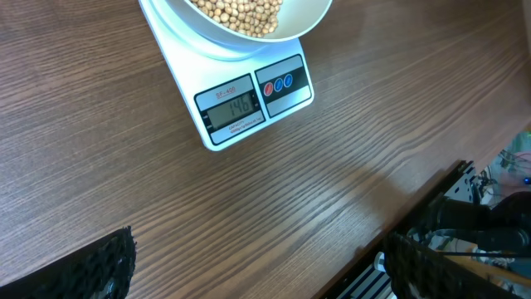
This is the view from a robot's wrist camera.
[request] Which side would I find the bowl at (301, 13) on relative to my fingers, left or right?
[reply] The bowl at (301, 13)? right.
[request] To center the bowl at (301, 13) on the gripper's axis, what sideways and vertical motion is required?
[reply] Shift 1.3in to the right and 3.0in up.
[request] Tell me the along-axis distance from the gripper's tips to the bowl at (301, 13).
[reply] 8.2in from the fingertips.
